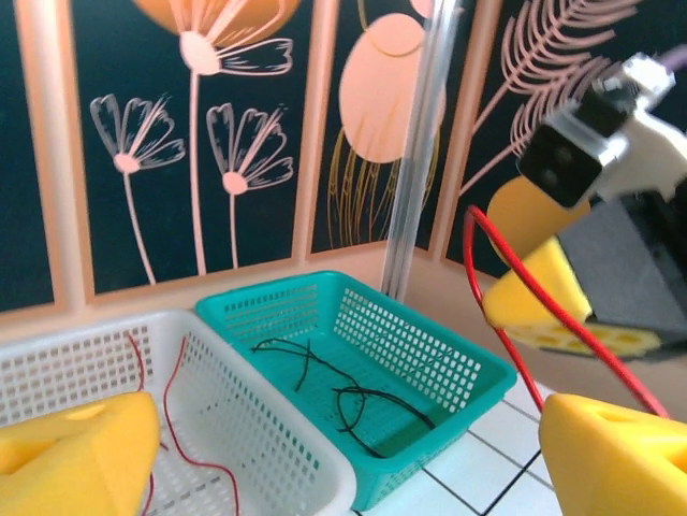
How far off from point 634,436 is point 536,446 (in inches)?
21.58

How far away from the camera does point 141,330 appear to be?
1.675 ft

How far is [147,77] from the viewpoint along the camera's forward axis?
19.10 inches

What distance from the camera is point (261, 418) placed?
414 mm

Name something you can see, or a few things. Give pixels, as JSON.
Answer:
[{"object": "black cables", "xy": [341, 400]}]

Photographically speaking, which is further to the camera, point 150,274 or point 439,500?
point 150,274

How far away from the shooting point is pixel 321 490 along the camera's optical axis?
347 mm

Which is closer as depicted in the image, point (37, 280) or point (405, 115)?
point (37, 280)

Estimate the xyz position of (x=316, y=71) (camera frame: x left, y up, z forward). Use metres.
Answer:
(0.038, 0.284, 0.637)

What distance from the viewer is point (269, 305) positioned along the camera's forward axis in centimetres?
64.1

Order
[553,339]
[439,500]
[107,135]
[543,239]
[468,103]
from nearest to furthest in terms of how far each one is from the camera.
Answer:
1. [553,339]
2. [439,500]
3. [107,135]
4. [543,239]
5. [468,103]

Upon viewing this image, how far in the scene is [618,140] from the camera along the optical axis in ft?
0.651

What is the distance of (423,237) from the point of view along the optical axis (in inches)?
34.79

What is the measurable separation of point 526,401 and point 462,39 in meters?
0.617

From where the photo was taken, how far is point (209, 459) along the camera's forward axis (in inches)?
17.71

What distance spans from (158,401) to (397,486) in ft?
0.984

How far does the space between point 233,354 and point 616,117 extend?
1.310 ft

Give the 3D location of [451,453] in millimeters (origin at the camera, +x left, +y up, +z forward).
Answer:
(-133, -232, 510)
